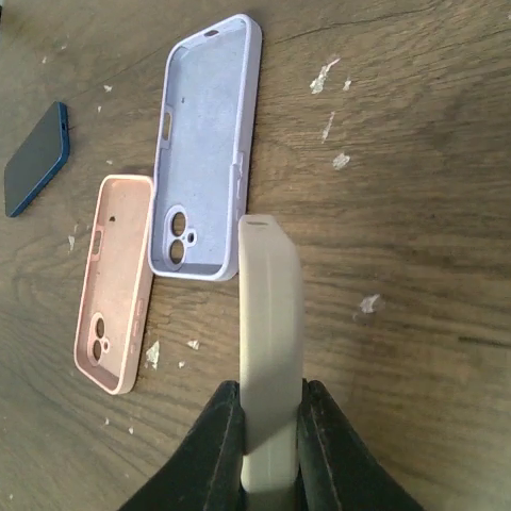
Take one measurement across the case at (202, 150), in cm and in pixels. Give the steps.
Physical size ~ 15.3 cm
Edges: (190, 278), (215, 25)
Size in the image = sqrt((215 - 190)**2 + (278 - 25)**2) = 254 px
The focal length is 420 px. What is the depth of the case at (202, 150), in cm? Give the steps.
Depth = focal length * physical size / size in the image = 420 * 15.3 / 254 = 25.3 cm
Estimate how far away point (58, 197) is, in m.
0.41
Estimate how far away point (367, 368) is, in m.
0.17
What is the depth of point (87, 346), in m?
0.33
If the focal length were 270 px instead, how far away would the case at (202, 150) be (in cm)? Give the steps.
Depth = focal length * physical size / size in the image = 270 * 15.3 / 254 = 16.3 cm
